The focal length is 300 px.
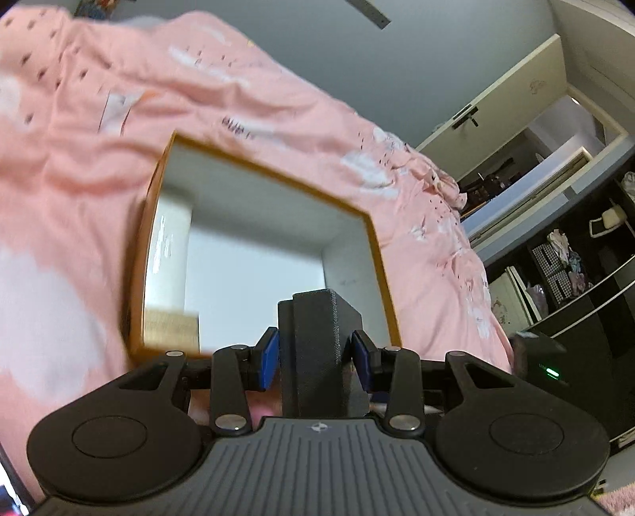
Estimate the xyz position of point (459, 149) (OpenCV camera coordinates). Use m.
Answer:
(1.096, -0.918, 2.019)

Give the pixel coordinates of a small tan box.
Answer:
[170, 327]

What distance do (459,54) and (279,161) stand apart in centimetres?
186.6

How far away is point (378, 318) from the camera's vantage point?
1.266 feet

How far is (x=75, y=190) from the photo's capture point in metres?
0.218

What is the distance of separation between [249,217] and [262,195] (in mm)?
48

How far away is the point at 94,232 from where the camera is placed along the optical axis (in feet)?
0.702

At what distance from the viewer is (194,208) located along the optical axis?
333 millimetres

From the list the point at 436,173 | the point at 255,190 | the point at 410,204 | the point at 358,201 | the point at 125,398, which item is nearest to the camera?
the point at 125,398

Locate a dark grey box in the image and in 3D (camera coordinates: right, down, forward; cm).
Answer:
(317, 349), at (-0.1, 3.8, 13.3)

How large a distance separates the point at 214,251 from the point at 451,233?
36.00 inches

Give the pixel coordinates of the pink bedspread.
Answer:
(79, 119)

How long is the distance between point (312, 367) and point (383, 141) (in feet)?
3.750

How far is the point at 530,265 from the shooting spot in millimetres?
1837

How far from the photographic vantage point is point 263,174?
0.307 m

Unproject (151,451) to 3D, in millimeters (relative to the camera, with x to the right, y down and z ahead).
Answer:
(-34, 38, 45)

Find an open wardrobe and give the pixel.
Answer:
(575,257)

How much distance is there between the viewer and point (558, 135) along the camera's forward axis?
2.569 meters

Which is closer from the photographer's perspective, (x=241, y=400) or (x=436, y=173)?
(x=241, y=400)

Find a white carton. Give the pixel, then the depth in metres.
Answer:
(168, 239), 0.280 metres

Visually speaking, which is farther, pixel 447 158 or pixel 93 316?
pixel 447 158

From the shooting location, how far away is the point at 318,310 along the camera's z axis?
0.139 m
